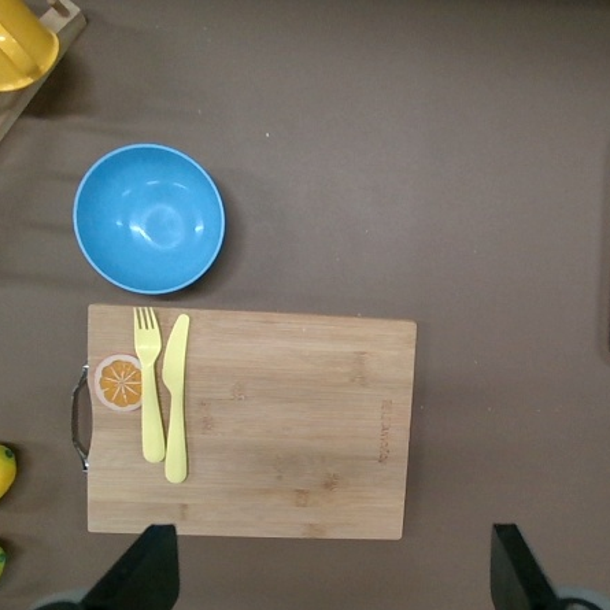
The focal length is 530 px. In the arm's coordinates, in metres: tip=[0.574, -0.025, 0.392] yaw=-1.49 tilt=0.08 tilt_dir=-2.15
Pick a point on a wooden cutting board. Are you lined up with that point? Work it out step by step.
Wooden cutting board: at (299, 398)
Spot straight below the gripper: (334, 344)
Gap right in the image ~ -0.039 m
Gap up in the image ~ -0.055 m
Image right, in the arm's axes = (cos(yaw), sin(yaw)) = (cos(-1.49), sin(-1.49)) = (0.081, -0.997)
Image up, in the arm's axes = (-sin(yaw), cos(yaw)) = (0.997, 0.081)
Move = gap right * image right + gap up * image up = -0.039 * (0.081, -0.997) + (-0.055) * (0.997, 0.081) = (-0.058, 0.034) m
Target = tip + move = (0.574, -0.025) + (-0.058, 0.034) = (0.516, 0.009) m
Distance to move = sqrt((-0.058)**2 + 0.034**2) = 0.067 m
Lined up (within 0.02 m)? 0.067 >= 0.02, so no
